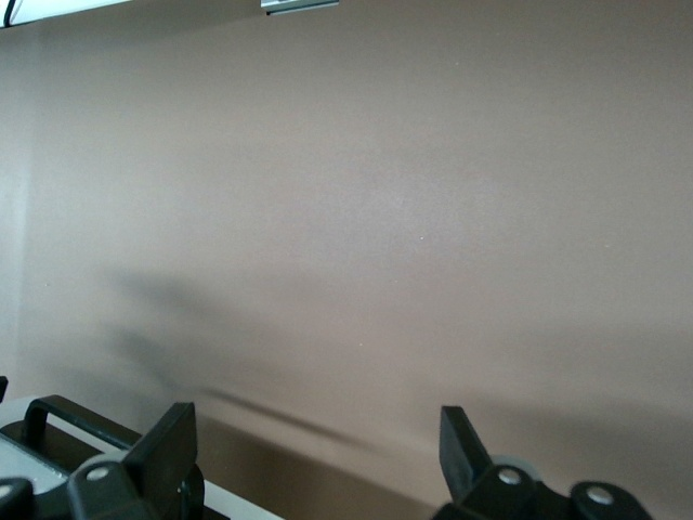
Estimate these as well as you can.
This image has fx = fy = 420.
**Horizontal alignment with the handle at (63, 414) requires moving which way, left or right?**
Left.

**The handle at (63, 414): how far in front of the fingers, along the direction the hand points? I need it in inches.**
4.7 in.

